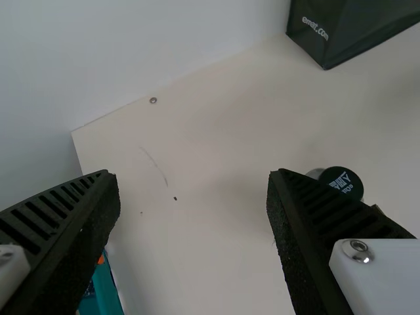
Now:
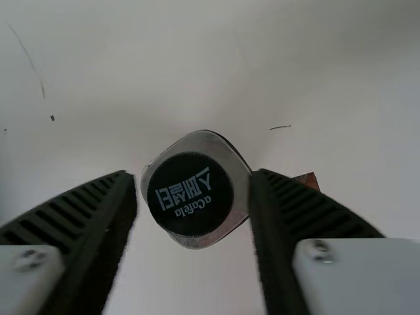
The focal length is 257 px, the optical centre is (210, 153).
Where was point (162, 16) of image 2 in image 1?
[239, 123]
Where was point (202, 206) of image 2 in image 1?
[349, 190]
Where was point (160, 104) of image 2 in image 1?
[251, 176]
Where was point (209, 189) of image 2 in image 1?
[350, 181]
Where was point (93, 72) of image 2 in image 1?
[200, 163]
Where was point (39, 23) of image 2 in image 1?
[158, 139]
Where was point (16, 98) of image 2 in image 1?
[146, 189]
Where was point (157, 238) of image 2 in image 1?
[273, 276]
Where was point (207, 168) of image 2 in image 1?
[345, 171]
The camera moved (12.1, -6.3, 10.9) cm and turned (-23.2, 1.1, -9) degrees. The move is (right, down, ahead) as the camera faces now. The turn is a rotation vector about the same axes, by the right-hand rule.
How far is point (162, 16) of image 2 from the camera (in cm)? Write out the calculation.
Match in image 1: (239, 123)
Lens distortion: small
Without the rotation = (239, 123) rotated by (23.2, -1.1, 9) degrees = (252, 12)
Parallax in x = 252 - 162 = 90 px
Pixels from centre = 252 - 210 = 42 px
Depth = (focal length × move right - pixels from centre × move ahead) / parallax = (257 × 12.1 - 42 × 10.9) / 90 = (3109.7 - 457.8) / 90 = 2651.9 / 90 = 29.5 cm
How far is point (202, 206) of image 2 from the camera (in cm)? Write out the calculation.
Match in image 1: (349, 190)
Lens distortion: small
Without the rotation = (349, 190) rotated by (23.2, -1.1, 9) degrees = (344, 106)
Parallax in x = 344 - 202 = 142 px
Pixels from centre = 344 - 210 = 134 px
Depth = (focal length × move right - pixels from centre × move ahead) / parallax = (257 × 12.1 - 134 × 10.9) / 142 = (3109.7 - 1460.6) / 142 = 1649.1 / 142 = 11.6 cm
